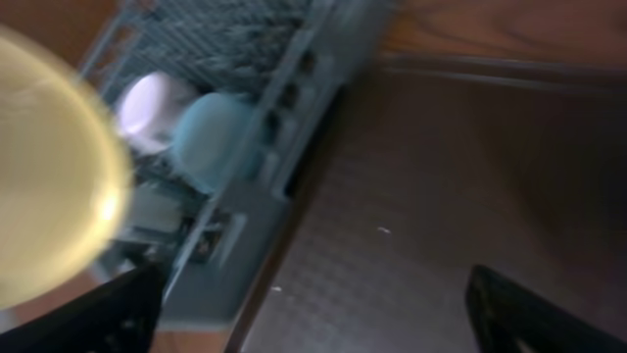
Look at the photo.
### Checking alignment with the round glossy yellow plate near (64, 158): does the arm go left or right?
Left, no doubt.

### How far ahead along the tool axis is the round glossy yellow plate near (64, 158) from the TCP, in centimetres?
Around 12.5cm forward.

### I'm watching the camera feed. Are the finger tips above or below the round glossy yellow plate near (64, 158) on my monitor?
In the photo, the finger tips are below the round glossy yellow plate near (64, 158).

